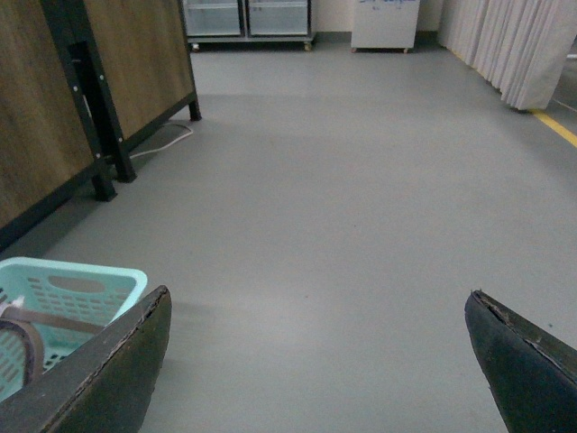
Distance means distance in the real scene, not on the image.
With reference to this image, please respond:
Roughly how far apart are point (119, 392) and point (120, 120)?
132.7 cm

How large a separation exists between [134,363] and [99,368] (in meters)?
0.012

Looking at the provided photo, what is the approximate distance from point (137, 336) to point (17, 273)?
2.202 feet

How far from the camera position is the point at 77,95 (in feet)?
3.371

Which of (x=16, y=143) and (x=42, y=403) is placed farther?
(x=16, y=143)

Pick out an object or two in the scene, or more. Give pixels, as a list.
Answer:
- white cable (175, 142)
- curtain (505, 45)

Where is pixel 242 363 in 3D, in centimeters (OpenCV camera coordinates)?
(-8.7, 27.0, 67.4)

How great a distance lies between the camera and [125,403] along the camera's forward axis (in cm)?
7.7

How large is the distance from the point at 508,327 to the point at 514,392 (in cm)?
1.5

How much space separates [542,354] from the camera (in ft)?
0.241

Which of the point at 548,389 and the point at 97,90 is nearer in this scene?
the point at 548,389

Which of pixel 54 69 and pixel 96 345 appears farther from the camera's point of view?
pixel 54 69

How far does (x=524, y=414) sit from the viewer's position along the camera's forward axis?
0.258 feet

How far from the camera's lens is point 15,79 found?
2.717 feet

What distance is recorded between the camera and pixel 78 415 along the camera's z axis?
6.3 cm

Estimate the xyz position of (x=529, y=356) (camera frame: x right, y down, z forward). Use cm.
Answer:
(5.2, 2.9, 7.6)

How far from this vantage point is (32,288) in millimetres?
616

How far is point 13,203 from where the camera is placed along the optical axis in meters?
0.836
